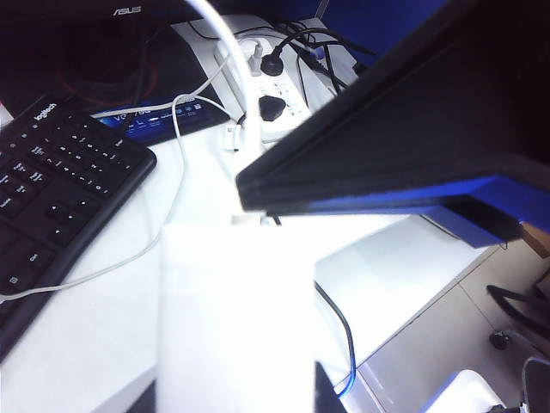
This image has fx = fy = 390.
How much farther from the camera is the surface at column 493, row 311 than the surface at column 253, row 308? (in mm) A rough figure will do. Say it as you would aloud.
One thousand four hundred sixty-six millimetres
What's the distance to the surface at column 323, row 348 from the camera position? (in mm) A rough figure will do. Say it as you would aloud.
Four hundred eighty-one millimetres
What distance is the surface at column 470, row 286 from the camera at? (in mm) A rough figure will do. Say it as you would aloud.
One thousand five hundred seventy-two millimetres
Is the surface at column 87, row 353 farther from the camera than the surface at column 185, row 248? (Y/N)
Y
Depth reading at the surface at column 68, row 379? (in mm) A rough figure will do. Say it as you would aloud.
Three hundred fifty-eight millimetres
